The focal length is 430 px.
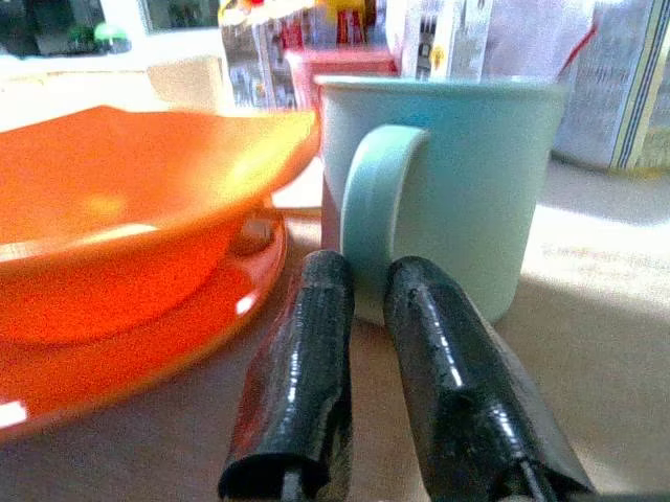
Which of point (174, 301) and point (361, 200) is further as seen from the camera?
point (174, 301)

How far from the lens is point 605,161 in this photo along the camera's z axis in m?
0.278

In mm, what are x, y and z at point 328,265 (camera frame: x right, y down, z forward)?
(-1, 4, 90)

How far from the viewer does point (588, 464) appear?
10.3cm

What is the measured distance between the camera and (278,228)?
0.200m

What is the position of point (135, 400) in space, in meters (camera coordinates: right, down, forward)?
(-0.058, 0.045, 0.124)

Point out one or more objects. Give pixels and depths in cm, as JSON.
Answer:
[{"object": "teal mug", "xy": [450, 188], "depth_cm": 11.5}]

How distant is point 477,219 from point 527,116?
3.0cm

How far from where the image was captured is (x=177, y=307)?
145 mm

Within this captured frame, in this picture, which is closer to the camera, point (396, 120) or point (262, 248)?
point (396, 120)

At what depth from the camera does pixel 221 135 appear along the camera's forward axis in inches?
8.44

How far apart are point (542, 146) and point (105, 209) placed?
20.2cm

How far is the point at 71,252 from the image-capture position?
8.7 cm

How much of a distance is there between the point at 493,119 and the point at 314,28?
0.316 meters

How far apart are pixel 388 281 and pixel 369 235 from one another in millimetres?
12

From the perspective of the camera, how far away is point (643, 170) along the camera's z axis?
0.275 meters

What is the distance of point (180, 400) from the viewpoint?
0.124 meters

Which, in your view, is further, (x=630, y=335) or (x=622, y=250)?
(x=622, y=250)
